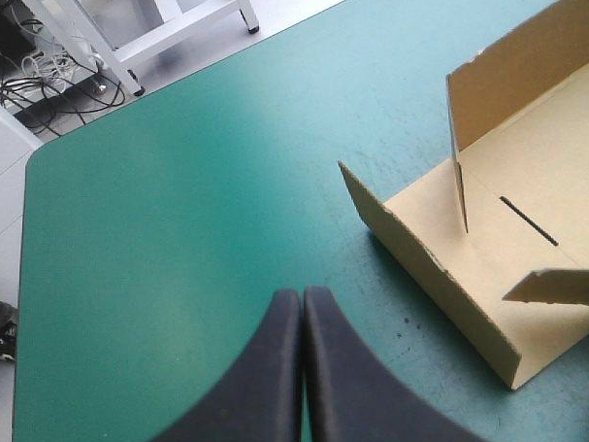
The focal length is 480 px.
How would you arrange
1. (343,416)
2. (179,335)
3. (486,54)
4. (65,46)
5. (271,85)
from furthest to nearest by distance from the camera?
(65,46) → (271,85) → (179,335) → (486,54) → (343,416)

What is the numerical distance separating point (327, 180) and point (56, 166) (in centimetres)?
39.6

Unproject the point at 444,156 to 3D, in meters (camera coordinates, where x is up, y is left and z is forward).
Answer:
(0.064, -0.150, 0.477)

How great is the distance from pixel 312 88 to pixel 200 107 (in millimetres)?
157

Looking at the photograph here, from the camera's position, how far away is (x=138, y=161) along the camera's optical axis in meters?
0.62

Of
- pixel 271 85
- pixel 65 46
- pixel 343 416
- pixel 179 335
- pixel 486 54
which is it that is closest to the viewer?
pixel 343 416

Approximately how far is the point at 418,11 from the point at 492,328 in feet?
1.46

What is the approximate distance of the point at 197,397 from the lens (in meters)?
0.43

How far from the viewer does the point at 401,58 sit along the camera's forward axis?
0.57 metres

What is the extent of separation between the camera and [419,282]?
406mm

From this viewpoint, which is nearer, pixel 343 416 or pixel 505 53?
pixel 343 416

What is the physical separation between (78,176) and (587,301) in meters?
0.59

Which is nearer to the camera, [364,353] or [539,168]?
[364,353]

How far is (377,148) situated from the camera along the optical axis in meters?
0.51

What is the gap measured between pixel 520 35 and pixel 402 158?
0.15m

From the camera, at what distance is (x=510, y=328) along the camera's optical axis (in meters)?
0.38

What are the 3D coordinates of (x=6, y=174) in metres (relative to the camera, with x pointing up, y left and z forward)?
(0.135, 0.826, 1.387)

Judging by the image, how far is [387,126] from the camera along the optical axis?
0.52 metres

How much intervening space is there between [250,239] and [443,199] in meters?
0.20

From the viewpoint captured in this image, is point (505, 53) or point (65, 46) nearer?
point (505, 53)

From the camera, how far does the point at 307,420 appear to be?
1.174 ft

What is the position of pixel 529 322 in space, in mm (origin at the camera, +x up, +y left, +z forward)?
(-77, -179, 374)

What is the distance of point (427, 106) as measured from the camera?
0.52 m
